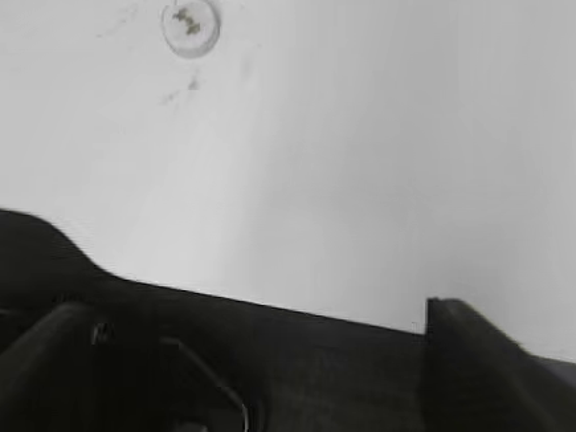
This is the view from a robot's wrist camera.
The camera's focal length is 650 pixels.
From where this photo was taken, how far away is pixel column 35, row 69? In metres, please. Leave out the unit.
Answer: 0.34
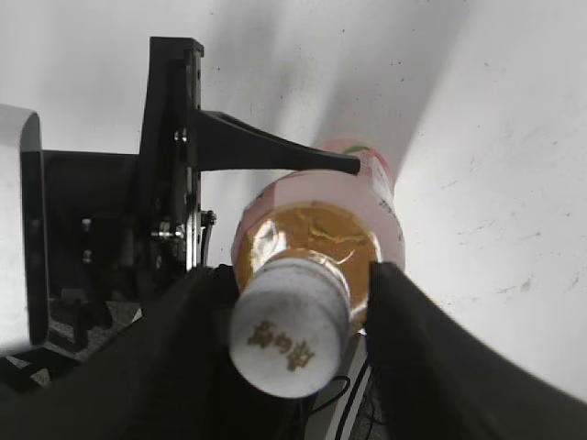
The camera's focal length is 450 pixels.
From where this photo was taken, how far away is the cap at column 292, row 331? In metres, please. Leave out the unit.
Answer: 0.10
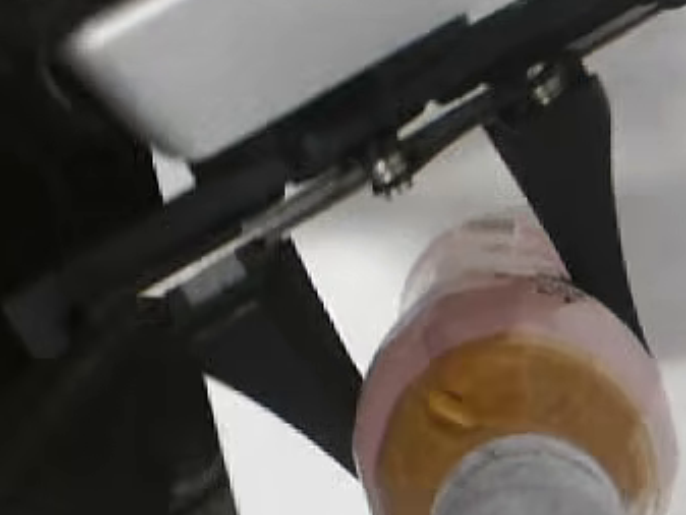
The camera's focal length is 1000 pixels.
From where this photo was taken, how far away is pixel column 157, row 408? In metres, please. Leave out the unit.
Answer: 0.12
